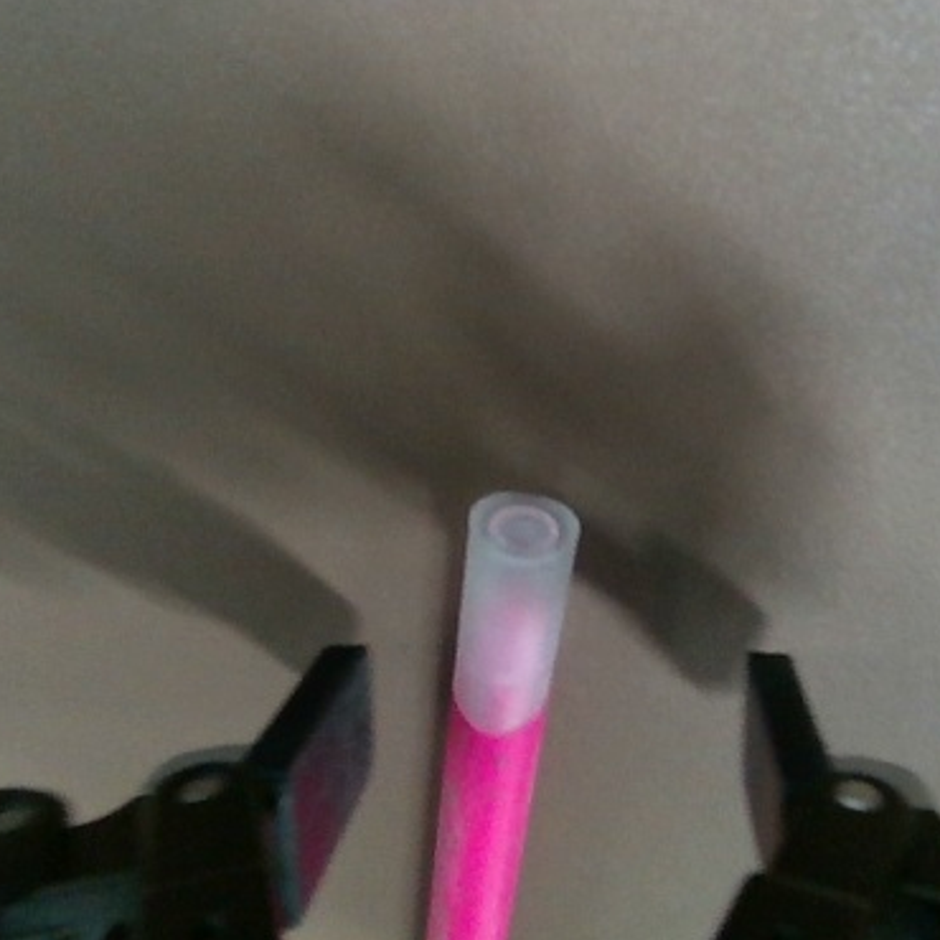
[request] Find the marker. Give the pixel, then the depth in cm.
[reply] <491, 788>, 16.2 cm
